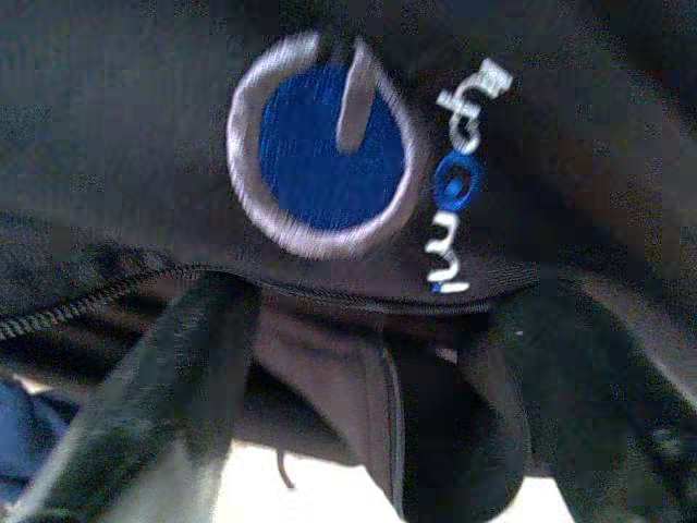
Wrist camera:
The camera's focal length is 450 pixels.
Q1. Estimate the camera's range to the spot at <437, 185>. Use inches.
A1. Approximately 3.5 in

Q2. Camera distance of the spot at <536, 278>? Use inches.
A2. Approximately 3.9 in

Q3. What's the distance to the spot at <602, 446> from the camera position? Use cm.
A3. Approximately 6.3 cm

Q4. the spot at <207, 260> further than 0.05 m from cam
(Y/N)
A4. Y

